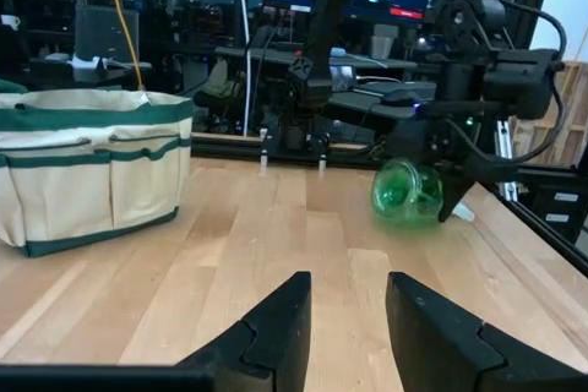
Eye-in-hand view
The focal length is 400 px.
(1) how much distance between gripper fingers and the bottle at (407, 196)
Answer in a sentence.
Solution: Measured from the fingertips, the bottle at (407, 196) is 17.5 in away.
